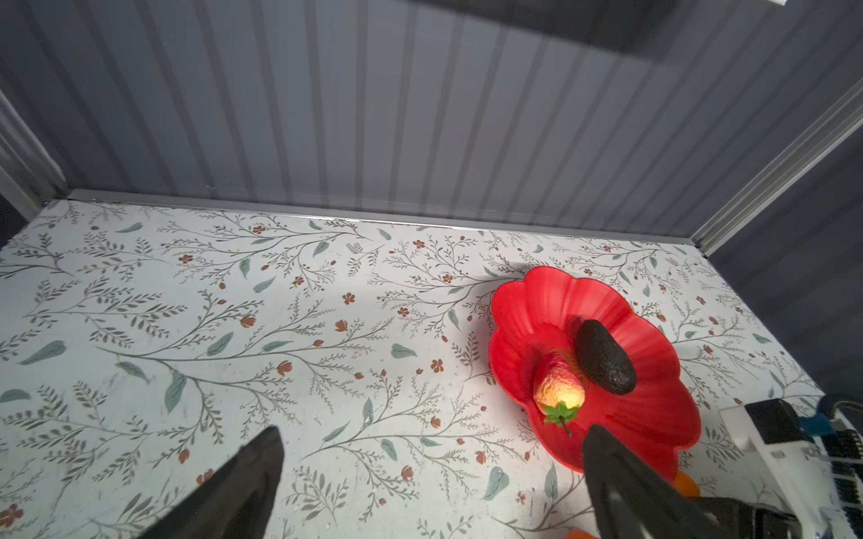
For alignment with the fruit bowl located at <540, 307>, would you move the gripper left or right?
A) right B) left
A
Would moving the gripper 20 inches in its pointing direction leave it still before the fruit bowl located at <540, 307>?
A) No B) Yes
A
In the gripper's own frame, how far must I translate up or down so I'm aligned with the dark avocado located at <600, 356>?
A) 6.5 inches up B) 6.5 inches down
B
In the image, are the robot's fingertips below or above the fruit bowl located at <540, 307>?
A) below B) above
A
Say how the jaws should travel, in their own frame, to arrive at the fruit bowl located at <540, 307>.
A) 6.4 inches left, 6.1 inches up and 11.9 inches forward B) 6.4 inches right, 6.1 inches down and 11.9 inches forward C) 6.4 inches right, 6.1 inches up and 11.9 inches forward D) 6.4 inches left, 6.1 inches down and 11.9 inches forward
B
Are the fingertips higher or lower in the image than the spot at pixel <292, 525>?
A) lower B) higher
B
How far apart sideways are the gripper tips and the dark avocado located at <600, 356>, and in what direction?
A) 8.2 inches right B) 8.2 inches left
A
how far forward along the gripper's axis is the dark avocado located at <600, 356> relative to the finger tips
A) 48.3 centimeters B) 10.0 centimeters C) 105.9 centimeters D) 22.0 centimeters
D
